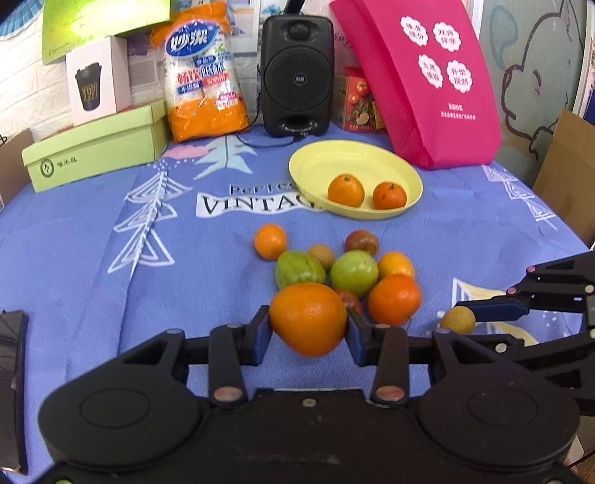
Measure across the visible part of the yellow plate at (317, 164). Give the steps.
Real size ≈ 18.0 cm
Edge pixels: (288, 165), (421, 194)
Size in the image = sqrt((421 - 288)^2 + (194 - 165)^2) = 136 px
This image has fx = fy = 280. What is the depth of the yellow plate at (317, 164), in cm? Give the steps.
Distance = focal length * real size / size in the image = 280 * 18.0 / 136 = 37.1 cm
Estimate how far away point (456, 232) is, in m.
0.304
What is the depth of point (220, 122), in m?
0.445
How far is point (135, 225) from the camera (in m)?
0.268
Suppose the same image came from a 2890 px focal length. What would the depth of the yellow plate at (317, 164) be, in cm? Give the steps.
Distance = focal length * real size / size in the image = 2890 * 18.0 / 136 = 382.5 cm
